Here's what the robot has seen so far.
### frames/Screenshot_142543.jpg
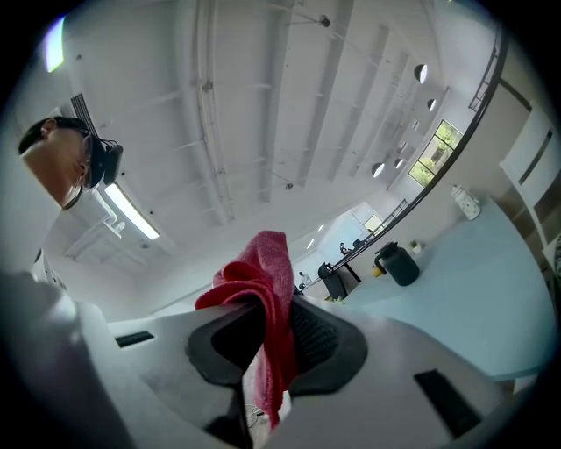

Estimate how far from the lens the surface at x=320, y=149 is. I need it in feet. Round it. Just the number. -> 11
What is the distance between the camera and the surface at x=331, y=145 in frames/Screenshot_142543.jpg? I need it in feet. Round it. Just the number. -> 11
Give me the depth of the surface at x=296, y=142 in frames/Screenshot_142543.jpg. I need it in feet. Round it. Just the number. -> 10
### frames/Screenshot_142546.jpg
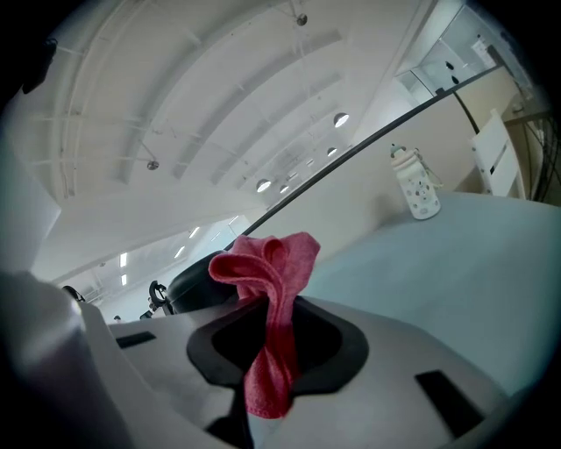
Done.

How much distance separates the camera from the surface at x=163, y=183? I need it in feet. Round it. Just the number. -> 8
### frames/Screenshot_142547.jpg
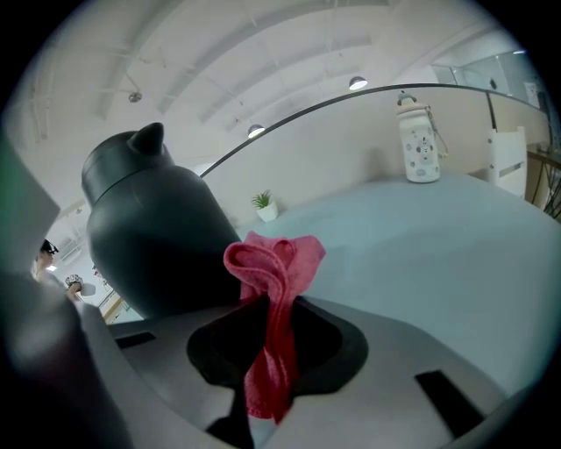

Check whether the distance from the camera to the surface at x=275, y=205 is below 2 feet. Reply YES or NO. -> YES.
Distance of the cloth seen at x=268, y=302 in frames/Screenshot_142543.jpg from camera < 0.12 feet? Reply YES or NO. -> NO.
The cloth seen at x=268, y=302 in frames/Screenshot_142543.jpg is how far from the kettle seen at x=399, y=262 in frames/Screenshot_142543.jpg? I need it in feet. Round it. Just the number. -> 2
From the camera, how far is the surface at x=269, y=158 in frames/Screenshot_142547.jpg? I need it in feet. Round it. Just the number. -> 1
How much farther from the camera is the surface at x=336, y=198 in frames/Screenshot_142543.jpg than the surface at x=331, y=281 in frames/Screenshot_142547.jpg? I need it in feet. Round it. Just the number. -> 15
